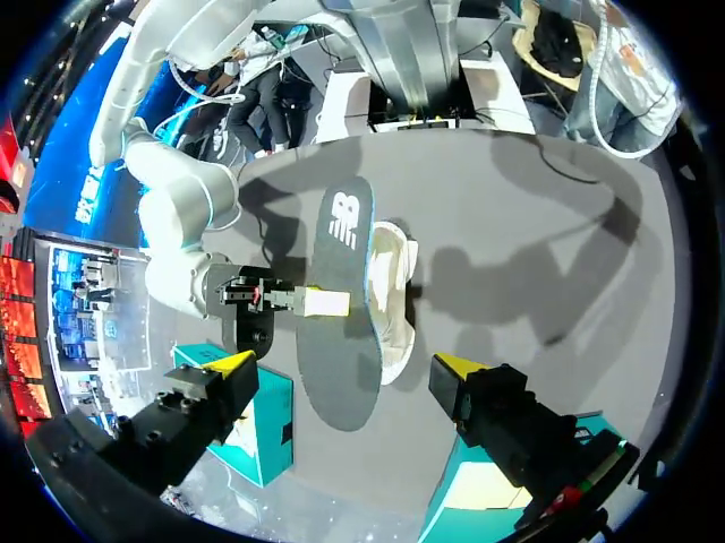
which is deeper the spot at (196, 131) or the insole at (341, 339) spot at (196, 131)
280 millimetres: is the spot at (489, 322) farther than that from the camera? Yes
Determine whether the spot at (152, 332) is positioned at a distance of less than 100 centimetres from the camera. No
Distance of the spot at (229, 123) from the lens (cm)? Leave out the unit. 134.2
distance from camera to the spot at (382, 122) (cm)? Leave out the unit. 80.9
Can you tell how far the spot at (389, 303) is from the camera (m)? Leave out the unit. 0.361
